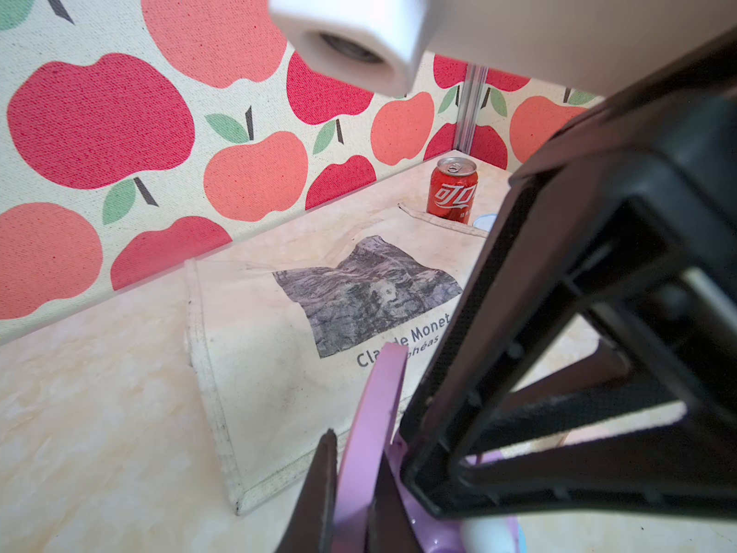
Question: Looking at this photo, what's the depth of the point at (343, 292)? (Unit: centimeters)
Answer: 31.2 cm

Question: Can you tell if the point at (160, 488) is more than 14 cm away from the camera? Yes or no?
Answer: yes

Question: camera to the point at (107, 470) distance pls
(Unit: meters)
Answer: 0.268 m

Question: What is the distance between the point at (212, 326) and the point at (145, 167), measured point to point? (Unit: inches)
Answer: 11.6 in

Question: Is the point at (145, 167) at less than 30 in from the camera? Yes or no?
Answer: yes

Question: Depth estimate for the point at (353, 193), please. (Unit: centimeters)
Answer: 66.9 cm

